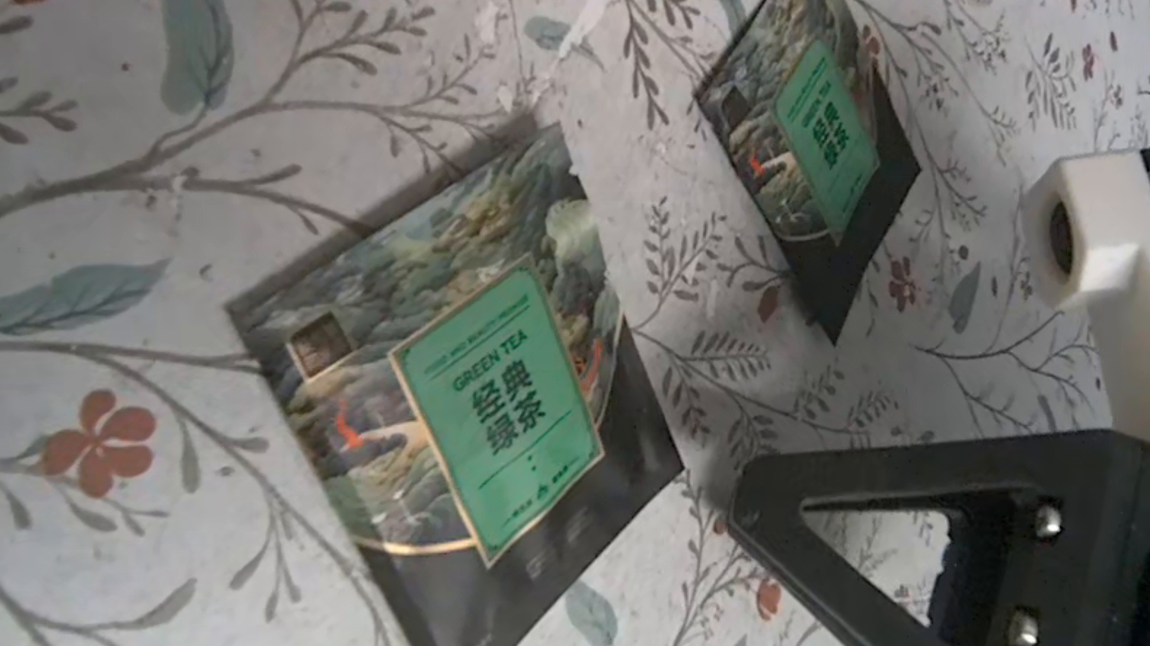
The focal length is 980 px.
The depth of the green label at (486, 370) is 20.1 cm.
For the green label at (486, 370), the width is 3.4 cm.
